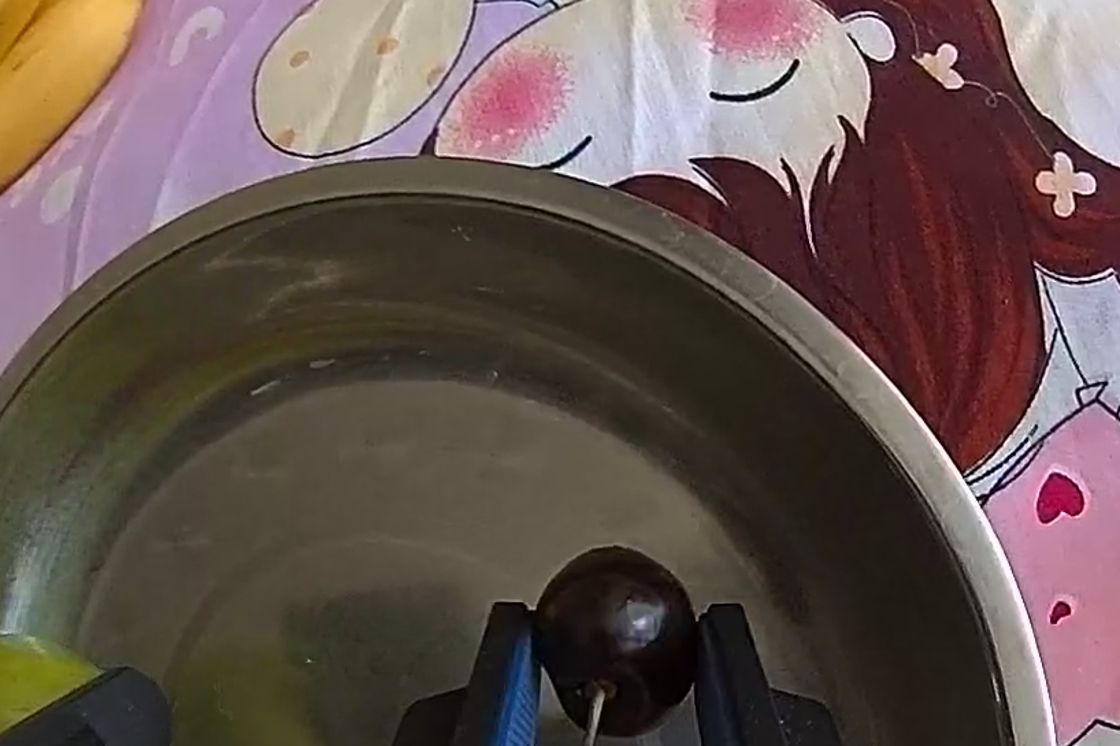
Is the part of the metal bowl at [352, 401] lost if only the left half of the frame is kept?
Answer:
no
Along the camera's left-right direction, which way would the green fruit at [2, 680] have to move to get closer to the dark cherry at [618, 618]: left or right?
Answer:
right
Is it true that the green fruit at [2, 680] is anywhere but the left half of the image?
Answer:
no
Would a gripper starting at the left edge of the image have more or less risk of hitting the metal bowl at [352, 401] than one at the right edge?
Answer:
more
